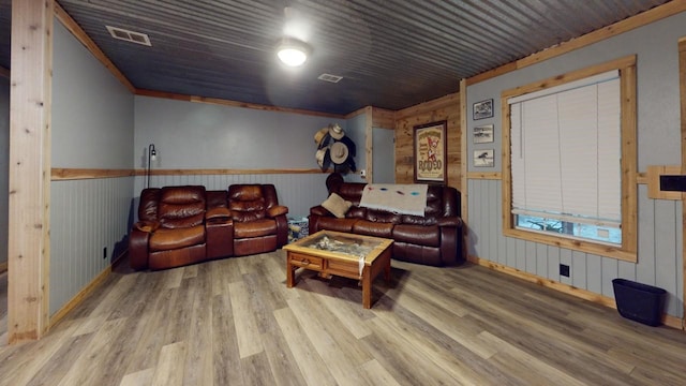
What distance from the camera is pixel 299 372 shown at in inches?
62.8

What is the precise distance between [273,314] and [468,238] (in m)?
2.81

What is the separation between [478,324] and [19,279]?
11.3 ft

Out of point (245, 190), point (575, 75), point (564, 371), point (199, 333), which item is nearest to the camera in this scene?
point (564, 371)

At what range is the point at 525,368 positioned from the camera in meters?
1.63

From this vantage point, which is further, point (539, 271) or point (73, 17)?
point (539, 271)

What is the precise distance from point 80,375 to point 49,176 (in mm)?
1497

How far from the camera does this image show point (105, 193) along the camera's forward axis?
3.08 m

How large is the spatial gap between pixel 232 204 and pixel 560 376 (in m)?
4.32

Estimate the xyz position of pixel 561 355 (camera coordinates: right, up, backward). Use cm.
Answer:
(146, -109, -175)

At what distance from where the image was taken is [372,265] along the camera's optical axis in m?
2.46

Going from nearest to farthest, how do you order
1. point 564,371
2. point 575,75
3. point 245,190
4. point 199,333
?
point 564,371 < point 199,333 < point 575,75 < point 245,190

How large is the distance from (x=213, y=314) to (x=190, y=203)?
237 cm

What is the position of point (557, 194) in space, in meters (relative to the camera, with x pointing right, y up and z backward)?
(2.33, -0.02, -2.84)

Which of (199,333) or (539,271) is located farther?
(539,271)

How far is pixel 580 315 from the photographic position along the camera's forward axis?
88.8 inches

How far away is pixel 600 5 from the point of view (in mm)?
2139

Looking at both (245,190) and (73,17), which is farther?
(245,190)

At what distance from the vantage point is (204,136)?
181 inches

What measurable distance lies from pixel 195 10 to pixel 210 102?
8.91ft

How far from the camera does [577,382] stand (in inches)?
60.0

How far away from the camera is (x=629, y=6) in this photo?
214cm

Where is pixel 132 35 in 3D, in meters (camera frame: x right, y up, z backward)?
(-2.05, 1.53, -2.54)
